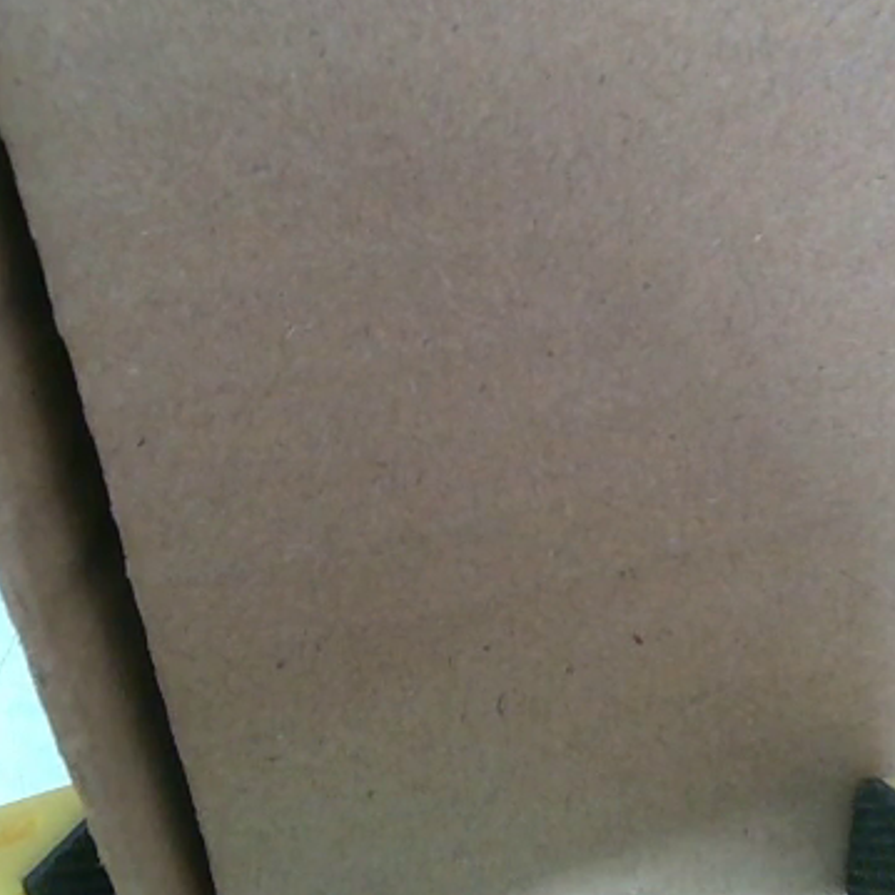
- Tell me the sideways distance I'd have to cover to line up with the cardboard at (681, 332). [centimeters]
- My estimate is 1.3 centimeters to the right.
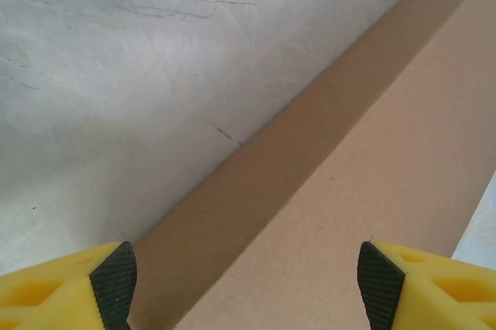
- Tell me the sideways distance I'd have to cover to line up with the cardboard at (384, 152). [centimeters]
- My estimate is 6.6 centimeters to the right.
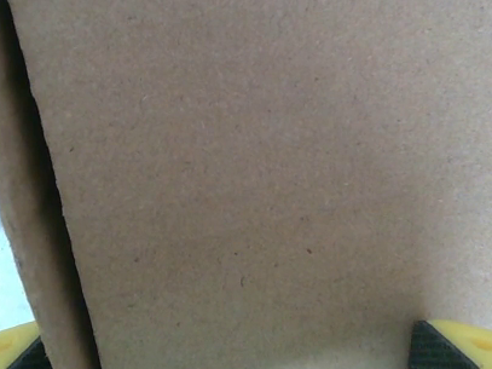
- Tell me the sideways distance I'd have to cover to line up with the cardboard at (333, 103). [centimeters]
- My estimate is 1.4 centimeters to the right.
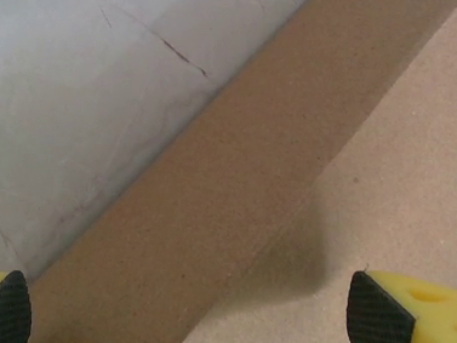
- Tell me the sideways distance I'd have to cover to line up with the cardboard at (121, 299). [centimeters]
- My estimate is 1.3 centimeters to the left.
